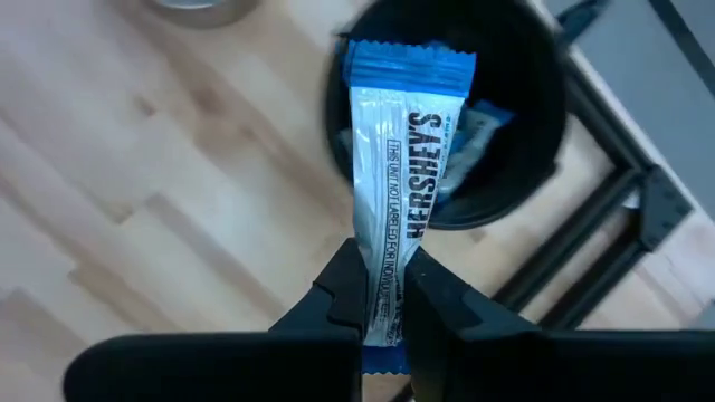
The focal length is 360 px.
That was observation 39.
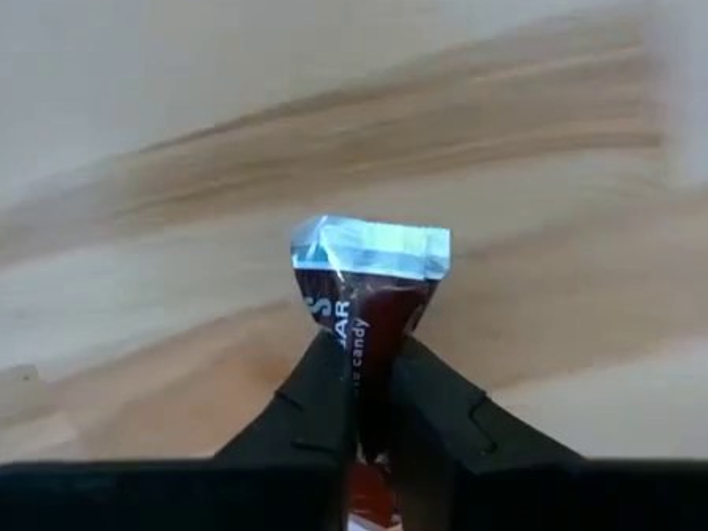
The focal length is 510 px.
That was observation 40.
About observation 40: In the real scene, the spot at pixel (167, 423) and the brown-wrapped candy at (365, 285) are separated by 8.6 cm, point to point.
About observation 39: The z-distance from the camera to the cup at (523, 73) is 24.8 cm.
